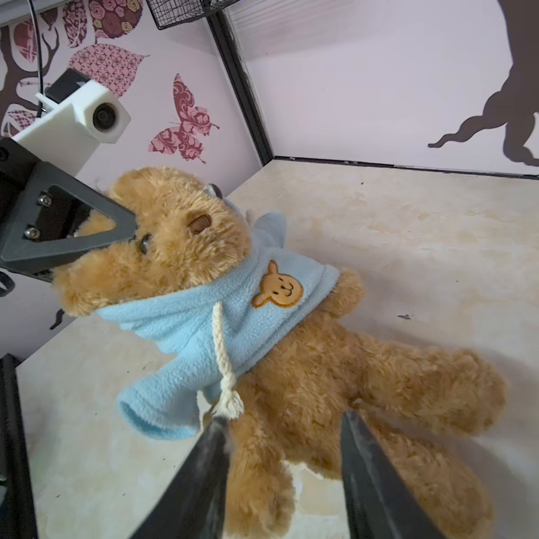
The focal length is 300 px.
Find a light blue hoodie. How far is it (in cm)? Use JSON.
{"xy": [171, 319], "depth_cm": 17.6}
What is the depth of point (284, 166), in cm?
78.1
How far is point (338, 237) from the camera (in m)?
0.500
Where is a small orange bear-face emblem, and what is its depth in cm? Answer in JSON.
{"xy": [282, 290], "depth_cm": 19.1}
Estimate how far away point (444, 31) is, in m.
0.456
